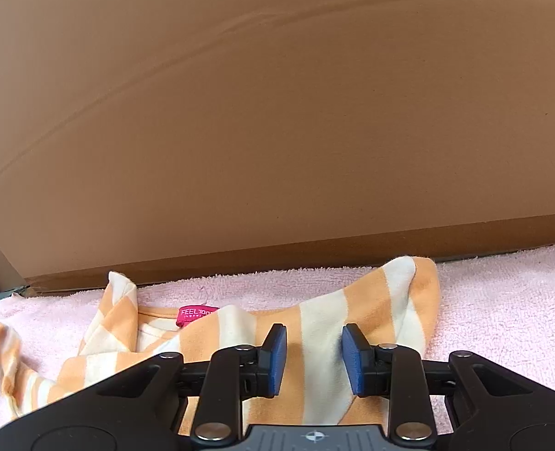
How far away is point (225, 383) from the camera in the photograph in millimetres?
69

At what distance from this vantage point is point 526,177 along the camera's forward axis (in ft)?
0.539

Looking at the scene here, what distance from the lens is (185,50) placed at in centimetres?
17.4

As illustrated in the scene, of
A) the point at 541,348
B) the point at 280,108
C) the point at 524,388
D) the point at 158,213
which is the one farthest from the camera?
the point at 158,213

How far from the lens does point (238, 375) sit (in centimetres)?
7.4

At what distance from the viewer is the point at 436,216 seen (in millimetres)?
199

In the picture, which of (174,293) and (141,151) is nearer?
(141,151)

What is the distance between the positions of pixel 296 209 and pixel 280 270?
0.057 m

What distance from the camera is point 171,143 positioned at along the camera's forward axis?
0.702 feet

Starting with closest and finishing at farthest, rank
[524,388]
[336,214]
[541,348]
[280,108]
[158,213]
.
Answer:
[524,388]
[541,348]
[280,108]
[336,214]
[158,213]

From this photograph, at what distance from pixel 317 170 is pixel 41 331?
34.9 centimetres

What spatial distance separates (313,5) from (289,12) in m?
0.012

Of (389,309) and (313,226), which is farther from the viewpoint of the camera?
(313,226)

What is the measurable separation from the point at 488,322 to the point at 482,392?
4.53 inches

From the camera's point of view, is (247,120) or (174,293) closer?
(247,120)

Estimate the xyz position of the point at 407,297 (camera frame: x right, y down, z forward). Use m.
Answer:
(0.061, 0.033, 0.151)

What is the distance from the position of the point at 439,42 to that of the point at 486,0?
0.120ft

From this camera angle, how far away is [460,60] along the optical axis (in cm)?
14.0

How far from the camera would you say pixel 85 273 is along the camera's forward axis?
337mm

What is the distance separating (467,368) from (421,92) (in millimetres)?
140

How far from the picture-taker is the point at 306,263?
9.81 inches

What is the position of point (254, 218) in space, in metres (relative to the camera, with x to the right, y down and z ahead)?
(-0.016, -0.005, 0.235)

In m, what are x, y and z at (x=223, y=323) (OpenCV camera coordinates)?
(-0.028, 0.049, 0.166)
